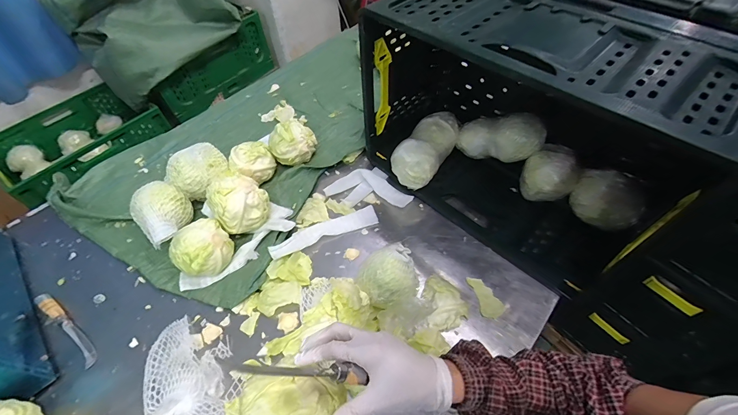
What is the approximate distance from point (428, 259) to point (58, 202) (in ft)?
2.939

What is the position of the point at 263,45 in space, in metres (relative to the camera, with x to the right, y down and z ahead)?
(-0.516, -0.789, 1.583)

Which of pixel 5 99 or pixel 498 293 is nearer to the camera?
pixel 498 293

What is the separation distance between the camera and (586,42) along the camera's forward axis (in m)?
0.545

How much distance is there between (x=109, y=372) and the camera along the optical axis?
602mm

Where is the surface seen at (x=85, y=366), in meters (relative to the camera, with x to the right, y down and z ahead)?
(-0.531, 0.297, 0.609)

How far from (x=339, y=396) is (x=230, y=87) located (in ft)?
5.163

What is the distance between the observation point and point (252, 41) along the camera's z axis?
153.3cm

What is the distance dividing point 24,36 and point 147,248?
1116 mm

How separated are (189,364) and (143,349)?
0.476 feet

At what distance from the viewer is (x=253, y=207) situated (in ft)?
2.304

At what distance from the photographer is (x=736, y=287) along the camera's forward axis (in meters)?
0.698

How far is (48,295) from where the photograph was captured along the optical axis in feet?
2.222

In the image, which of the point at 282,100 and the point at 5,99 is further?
the point at 5,99

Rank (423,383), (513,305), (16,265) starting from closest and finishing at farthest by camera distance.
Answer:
(423,383) < (513,305) < (16,265)

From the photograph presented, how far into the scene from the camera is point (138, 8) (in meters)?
1.226

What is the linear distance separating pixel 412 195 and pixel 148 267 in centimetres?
61.6

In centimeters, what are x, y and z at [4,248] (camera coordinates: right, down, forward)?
(-80.7, 9.1, 71.8)

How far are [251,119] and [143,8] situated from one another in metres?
0.744

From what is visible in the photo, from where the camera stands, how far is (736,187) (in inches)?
14.12

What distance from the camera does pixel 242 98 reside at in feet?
3.449

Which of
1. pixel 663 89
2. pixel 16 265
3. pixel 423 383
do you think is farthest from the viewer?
pixel 16 265
